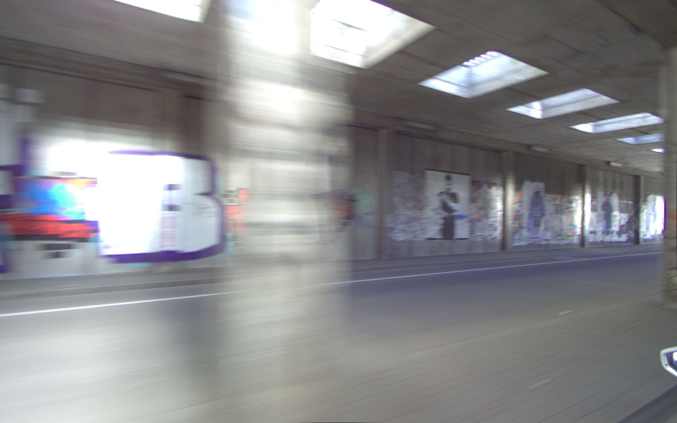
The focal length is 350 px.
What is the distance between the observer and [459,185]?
14855mm

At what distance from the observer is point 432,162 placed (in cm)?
1402

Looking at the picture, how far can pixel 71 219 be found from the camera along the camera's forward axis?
26.5ft

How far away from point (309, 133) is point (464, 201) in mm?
14184

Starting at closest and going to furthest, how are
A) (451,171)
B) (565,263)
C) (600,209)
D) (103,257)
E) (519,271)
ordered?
(103,257) < (519,271) < (565,263) < (451,171) < (600,209)

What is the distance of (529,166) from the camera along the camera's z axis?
1741cm

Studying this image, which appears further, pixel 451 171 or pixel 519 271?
pixel 451 171

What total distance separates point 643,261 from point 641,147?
24.6ft

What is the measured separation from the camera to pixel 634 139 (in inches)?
629

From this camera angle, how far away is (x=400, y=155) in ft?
43.2

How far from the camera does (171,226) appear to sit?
8.91 meters

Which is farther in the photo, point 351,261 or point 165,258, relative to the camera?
point 351,261

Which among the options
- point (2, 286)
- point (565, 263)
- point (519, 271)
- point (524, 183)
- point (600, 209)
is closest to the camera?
point (2, 286)

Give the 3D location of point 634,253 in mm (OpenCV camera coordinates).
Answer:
(13072, 1705, 15441)

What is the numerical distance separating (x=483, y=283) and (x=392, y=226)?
523cm

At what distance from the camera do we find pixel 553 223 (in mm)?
18459

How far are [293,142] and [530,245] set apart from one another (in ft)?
60.6

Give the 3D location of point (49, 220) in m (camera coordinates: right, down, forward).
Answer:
(-6.62, 0.14, 7.90)

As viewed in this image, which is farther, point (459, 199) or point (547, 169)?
point (547, 169)

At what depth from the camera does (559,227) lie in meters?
18.8

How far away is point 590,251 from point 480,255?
6832mm

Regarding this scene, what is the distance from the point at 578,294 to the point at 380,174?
708 cm

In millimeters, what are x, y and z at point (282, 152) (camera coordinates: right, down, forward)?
(-305, -306, 1808)
